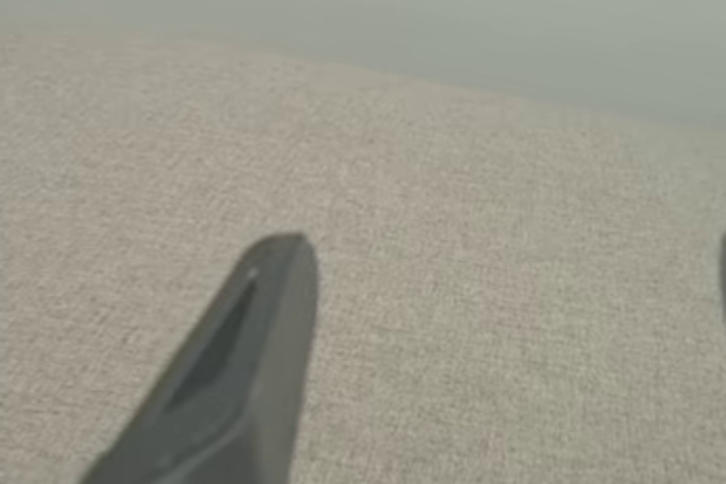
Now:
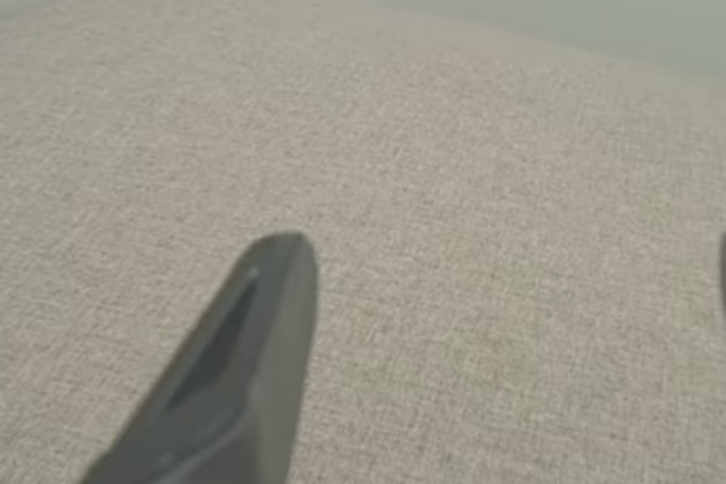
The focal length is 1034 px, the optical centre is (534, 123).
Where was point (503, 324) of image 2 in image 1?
[324, 387]
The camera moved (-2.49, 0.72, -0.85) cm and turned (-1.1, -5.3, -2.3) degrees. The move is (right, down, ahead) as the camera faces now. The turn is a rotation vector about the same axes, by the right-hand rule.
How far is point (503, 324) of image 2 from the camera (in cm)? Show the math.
Match in image 1: (324, 387)
Lens distortion: small
With the camera's turn undone = (324, 387) rotated by (1.1, 5.3, 2.3) degrees = (413, 356)
Disparity in x = 413 - 503 = -90 px
Pixels from centre = 413 - 534 = -121 px
Depth = (focal length * move right - pixels from centre * move ahead) / disparity = (1034 * (-2.49) - (-121) * (-0.85)) / (-90) = (-2574.66 - 102.85) / (-90) = -2677.51 / (-90) = 29.8 cm
